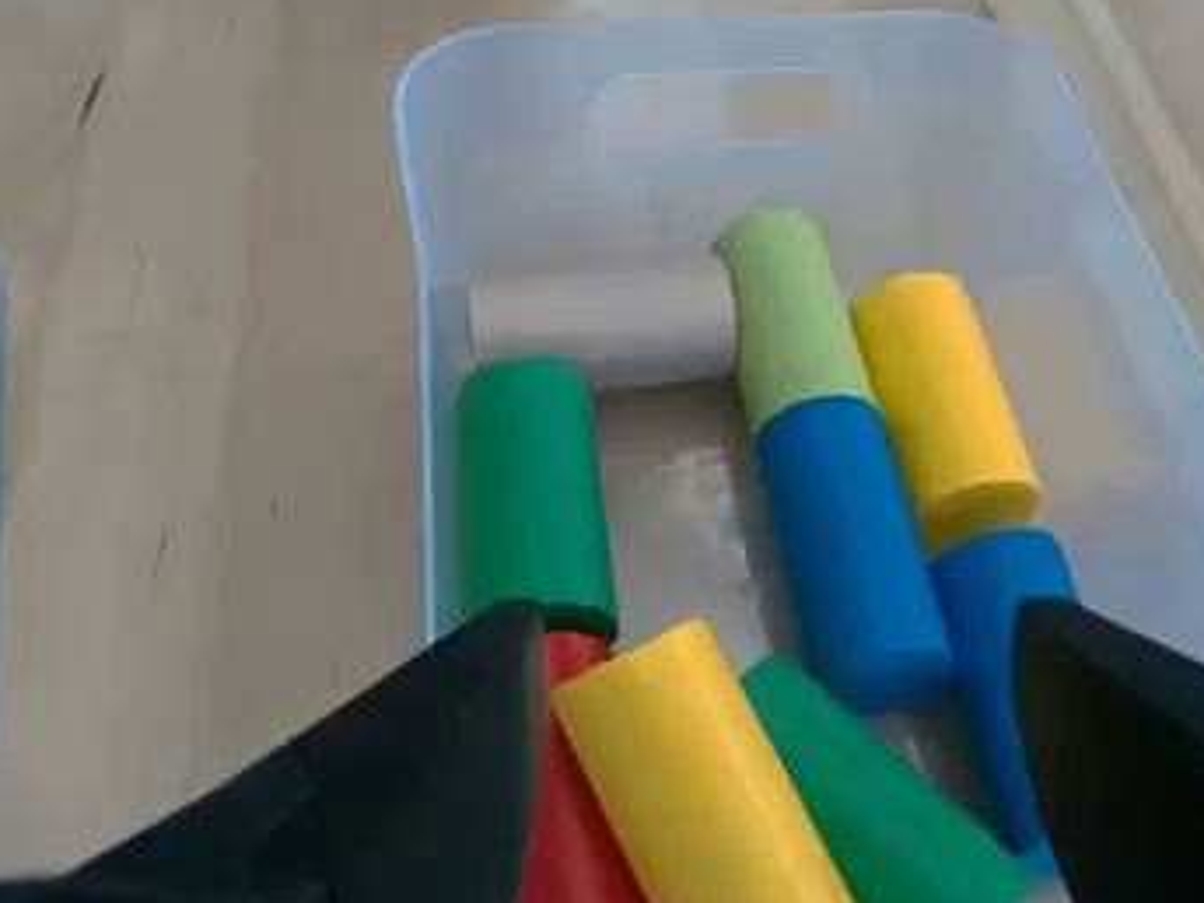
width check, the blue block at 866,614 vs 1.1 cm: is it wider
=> Yes
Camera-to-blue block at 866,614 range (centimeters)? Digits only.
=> 22.2
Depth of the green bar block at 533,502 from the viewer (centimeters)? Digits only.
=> 22.9
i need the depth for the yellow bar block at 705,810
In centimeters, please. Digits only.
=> 17.8
